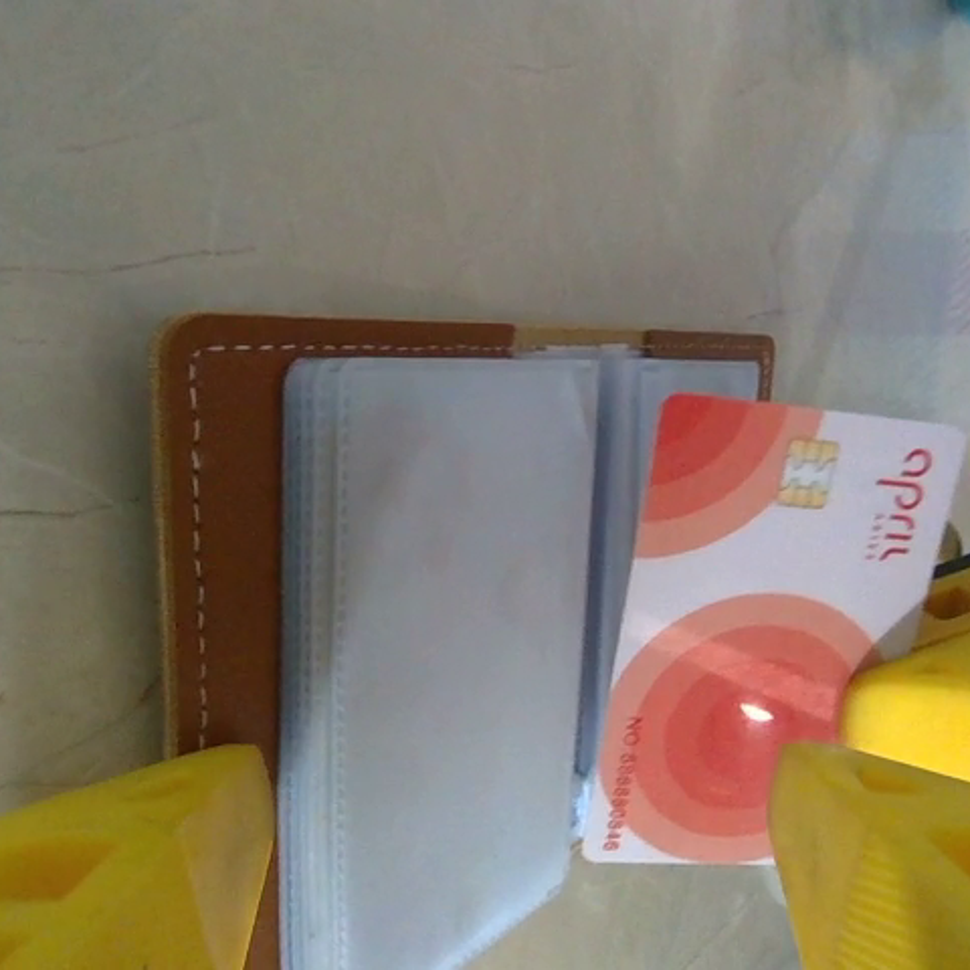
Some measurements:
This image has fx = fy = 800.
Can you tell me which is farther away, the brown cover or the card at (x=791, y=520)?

The card lies farther out.

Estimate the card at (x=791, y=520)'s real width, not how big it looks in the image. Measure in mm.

Approximately 46 millimetres.

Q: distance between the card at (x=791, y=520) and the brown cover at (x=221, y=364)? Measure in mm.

Straight line: 93 millimetres.

